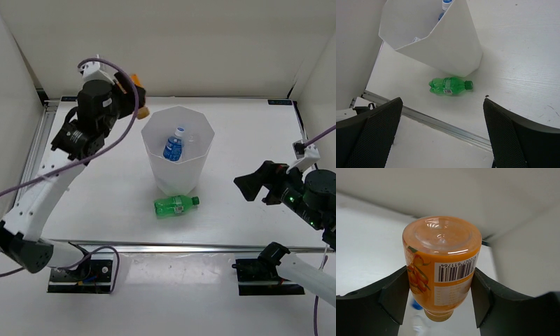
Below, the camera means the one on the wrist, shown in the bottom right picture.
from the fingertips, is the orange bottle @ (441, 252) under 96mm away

yes

